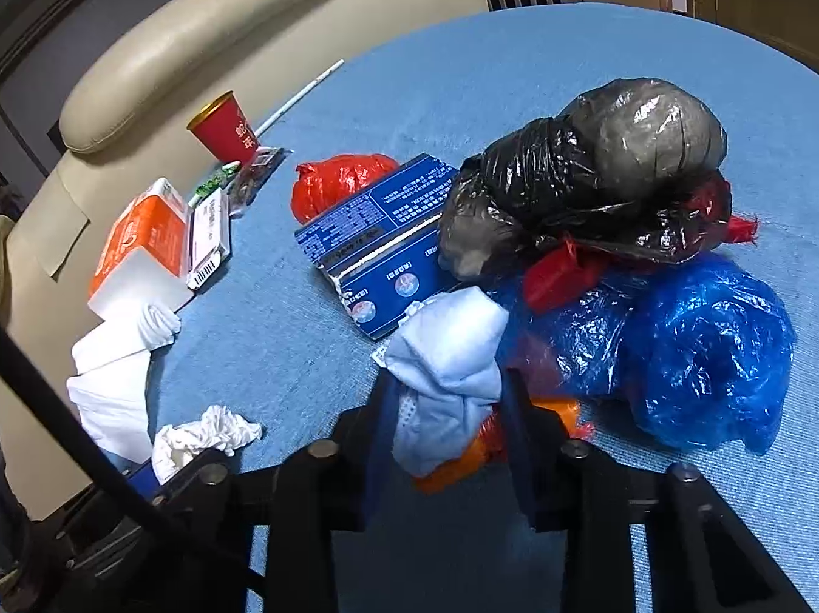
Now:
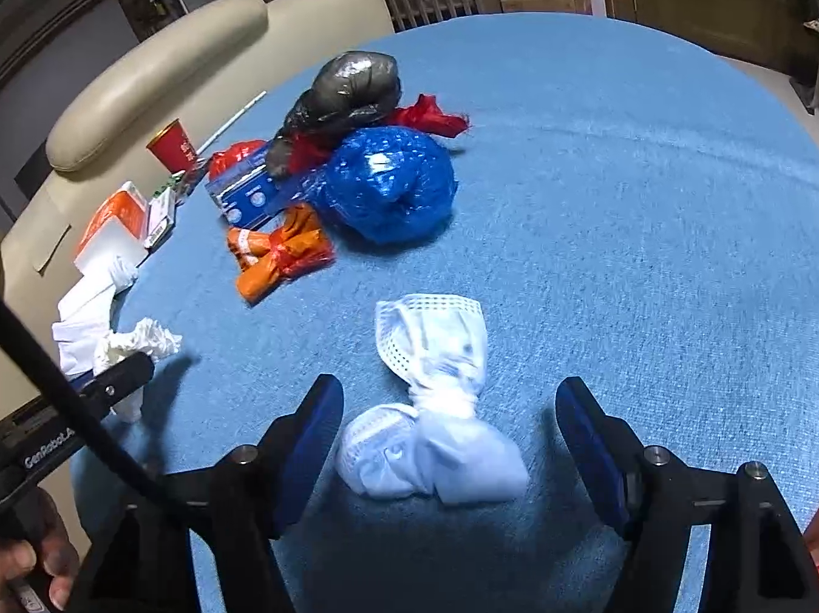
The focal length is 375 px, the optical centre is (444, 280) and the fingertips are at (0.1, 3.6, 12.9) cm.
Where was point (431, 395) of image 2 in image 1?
out of view
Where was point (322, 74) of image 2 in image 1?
[608, 117]
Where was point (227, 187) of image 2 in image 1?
[350, 260]
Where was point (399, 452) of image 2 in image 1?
out of view
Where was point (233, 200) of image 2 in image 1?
[363, 287]
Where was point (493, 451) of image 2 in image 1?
out of view
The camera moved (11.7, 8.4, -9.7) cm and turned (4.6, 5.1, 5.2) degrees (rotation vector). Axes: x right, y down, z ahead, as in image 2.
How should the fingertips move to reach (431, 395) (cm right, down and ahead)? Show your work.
Match in image 1: out of view, so can't triangulate
Depth by eye ≈ 12.9 cm
Right of the camera ≈ -0.5 cm
Down from the camera ≈ 4.1 cm
From the fingertips = (right, down, depth) - fingertips = (-0.5, 4.1, 12.9) - (0.1, 3.6, 12.9) = (-0.6, 0.5, 0.0) cm
Between the fingers? yes
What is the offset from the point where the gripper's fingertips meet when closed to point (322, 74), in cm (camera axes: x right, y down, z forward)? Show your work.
Match in image 1: (608, 117)
Lens distortion: too large to triangulate
Depth by eye ≈ 20.6 cm
Right of the camera ≈ -7.9 cm
Down from the camera ≈ -13.3 cm
From the fingertips = (right, down, depth) - fingertips = (-7.9, -13.3, 20.6) - (0.1, 3.6, 12.9) = (-8.0, -16.9, 7.7) cm
Between the fingers? no
